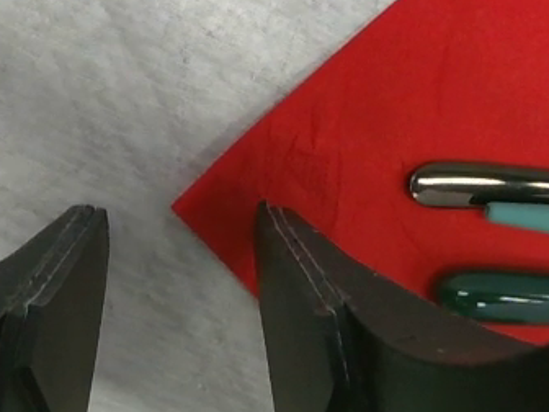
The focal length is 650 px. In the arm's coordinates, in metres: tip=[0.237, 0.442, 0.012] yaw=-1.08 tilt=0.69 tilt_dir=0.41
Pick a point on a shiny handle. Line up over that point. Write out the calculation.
Shiny handle: pixel (451, 185)
Where the gripper would land: (168, 206)
Gap right in the image ≈ 0.067 m
Gap up in the image ≈ 0.005 m
Image right, in the arm's axes = (cos(yaw), sin(yaw)) = (cos(-1.08), sin(-1.08)) = (0.471, -0.882)
Image up, in the arm's axes = (-sin(yaw), cos(yaw)) = (0.882, 0.471)
Move = gap right × image right + gap up × image up = 0.067 × (0.471, -0.882) + 0.005 × (0.882, 0.471) = (0.036, -0.057) m
Target = tip + move = (0.237, 0.442) + (0.036, -0.057) = (0.273, 0.385) m
Length of the move = √(0.036² + (-0.057)²) = 0.067 m
Lined up already (within 0.02 m)? 0.067 ≥ 0.02, so no
